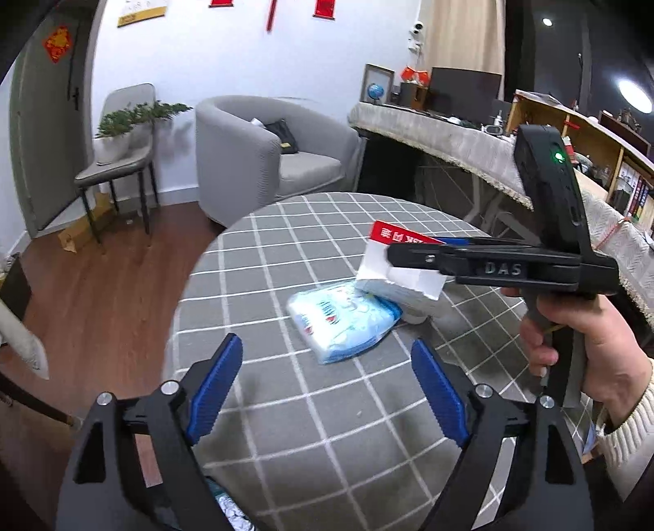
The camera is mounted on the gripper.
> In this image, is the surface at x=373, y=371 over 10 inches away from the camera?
no
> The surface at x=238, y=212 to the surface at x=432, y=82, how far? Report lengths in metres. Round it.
1.56 metres
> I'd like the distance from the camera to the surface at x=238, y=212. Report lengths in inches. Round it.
37 inches
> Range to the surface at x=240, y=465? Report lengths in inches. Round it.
4 inches
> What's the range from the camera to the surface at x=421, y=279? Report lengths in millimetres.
195 millimetres
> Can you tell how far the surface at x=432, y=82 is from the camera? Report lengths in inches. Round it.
49 inches
